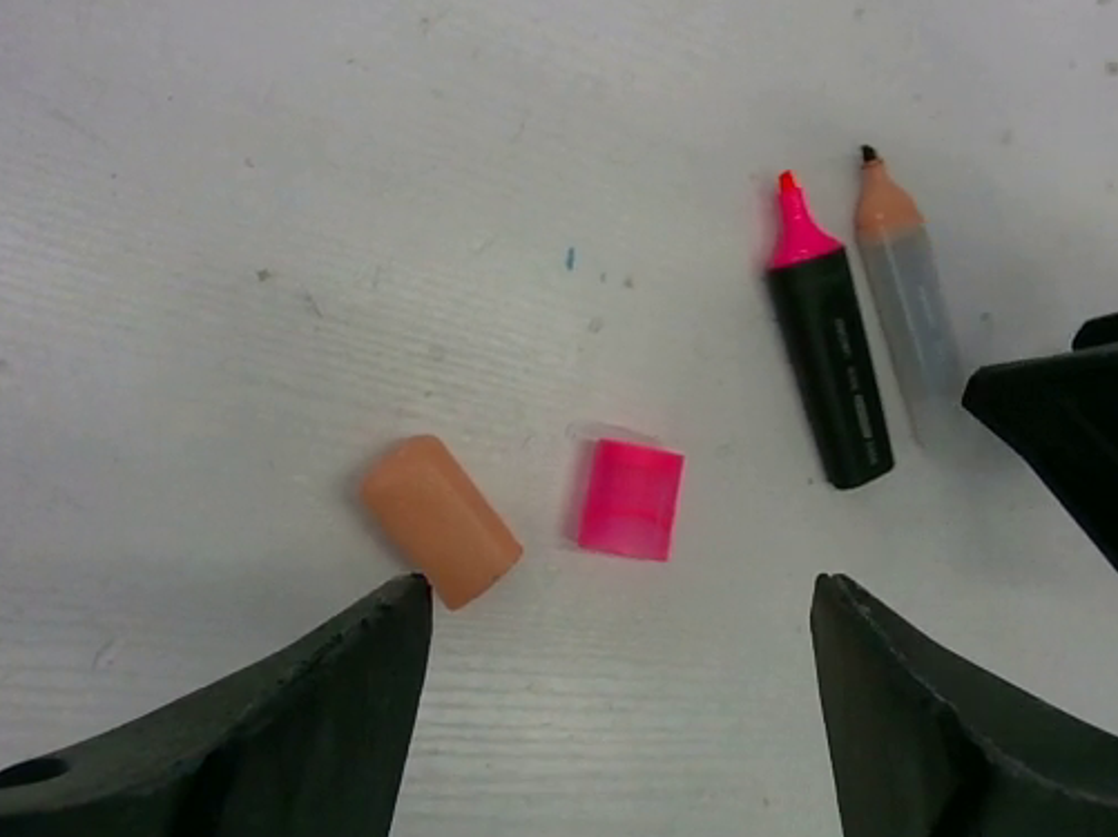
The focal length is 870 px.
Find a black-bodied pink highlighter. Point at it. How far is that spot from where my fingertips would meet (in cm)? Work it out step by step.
Where the fingertips would meet: at (632, 588), depth ≈ 14.8 cm
Black-bodied pink highlighter: at (831, 360), depth ≈ 26.5 cm
Forward = object depth - fingertip depth = 26.5 - 14.8 = 11.7 cm
Right of the fingertips ≈ 5.4 cm
Down from the fingertips ≈ -5.0 cm
Straight-line distance = sqrt(forward^2 + right^2 + down^2) = sqrt(11.7^2 + 5.4^2 + (-5.0)^2) = 13.8 cm
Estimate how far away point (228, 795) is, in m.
0.077
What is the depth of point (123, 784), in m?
0.068
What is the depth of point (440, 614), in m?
0.225
